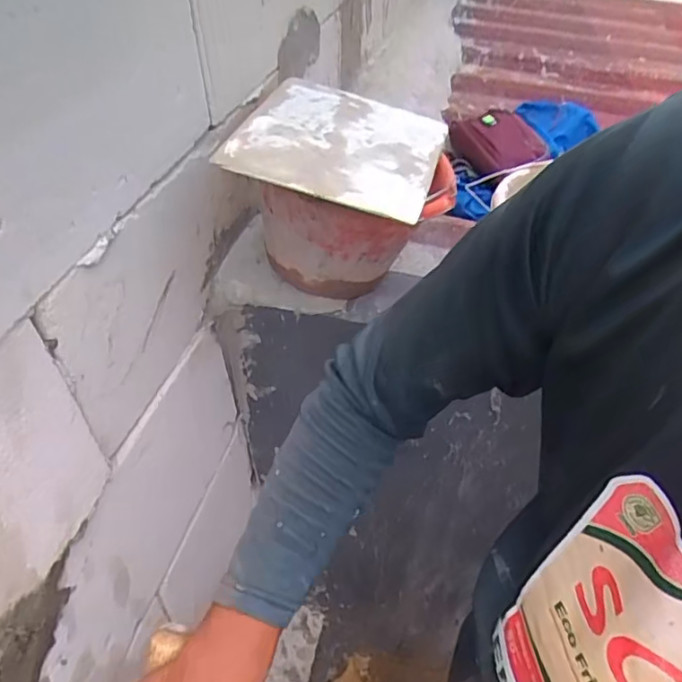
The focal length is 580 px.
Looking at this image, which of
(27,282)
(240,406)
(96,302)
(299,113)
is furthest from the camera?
(240,406)

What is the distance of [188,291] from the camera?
636 millimetres

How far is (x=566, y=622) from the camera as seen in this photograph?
0.955 feet

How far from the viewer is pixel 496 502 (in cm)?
87.4

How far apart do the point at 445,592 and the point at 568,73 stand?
4.306ft

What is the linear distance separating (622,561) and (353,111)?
0.574 metres

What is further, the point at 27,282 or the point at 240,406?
the point at 240,406

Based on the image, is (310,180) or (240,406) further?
(240,406)

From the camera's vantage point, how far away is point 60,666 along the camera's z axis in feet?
1.654

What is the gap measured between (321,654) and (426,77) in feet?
4.317

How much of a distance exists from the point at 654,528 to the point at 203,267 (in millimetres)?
531

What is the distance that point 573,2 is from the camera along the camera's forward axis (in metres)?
1.843

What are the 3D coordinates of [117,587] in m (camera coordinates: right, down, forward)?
(-0.222, 0.244, 0.572)

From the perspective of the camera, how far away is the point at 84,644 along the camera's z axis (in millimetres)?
535

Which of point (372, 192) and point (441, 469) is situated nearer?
point (372, 192)

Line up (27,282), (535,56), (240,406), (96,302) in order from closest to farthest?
(27,282), (96,302), (240,406), (535,56)

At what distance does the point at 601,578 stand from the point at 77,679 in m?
0.495

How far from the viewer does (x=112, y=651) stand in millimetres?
594

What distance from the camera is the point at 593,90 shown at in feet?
4.819

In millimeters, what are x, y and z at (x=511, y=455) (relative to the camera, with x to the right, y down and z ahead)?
(231, 155, 782)

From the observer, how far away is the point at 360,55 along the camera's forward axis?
3.877 ft

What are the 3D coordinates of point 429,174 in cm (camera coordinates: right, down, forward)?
(8.9, -16.7, 57.9)

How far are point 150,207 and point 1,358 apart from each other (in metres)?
0.201
